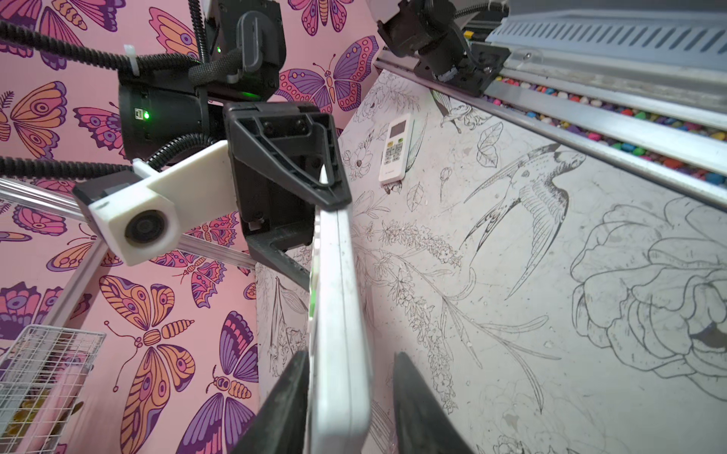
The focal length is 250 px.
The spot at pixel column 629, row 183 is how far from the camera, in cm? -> Close to 23.3 centimeters.
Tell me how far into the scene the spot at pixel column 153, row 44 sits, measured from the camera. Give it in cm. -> The depth is 55.1 centimeters.
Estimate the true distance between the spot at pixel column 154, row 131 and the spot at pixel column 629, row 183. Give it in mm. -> I'd say 409 millimeters.
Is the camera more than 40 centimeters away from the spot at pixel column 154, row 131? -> no
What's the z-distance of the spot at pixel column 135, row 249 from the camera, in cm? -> 14.0 centimeters, roughly.
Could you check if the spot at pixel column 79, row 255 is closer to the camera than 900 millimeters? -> yes
